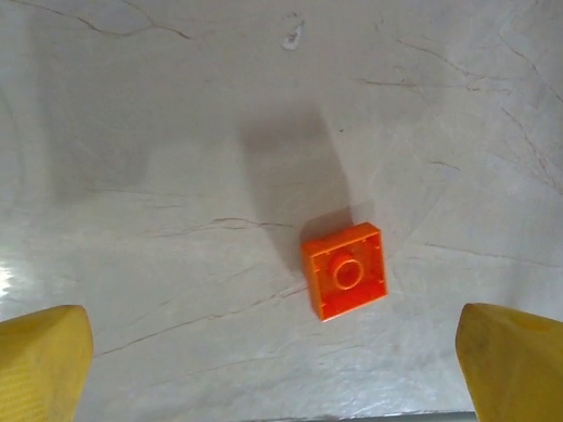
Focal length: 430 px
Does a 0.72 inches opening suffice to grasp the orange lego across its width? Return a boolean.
false
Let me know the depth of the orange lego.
6.6 inches
